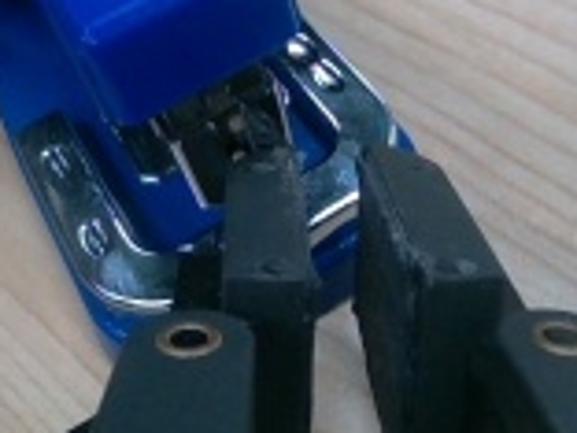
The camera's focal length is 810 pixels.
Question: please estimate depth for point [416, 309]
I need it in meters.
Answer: 0.073 m

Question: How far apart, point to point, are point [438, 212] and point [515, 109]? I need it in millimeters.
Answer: 66 mm

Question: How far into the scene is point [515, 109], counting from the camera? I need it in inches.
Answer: 5.5 in

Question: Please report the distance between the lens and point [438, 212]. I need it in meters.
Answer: 0.082 m

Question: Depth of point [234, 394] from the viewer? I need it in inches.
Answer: 2.4 in

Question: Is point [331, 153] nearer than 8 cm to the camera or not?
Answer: no

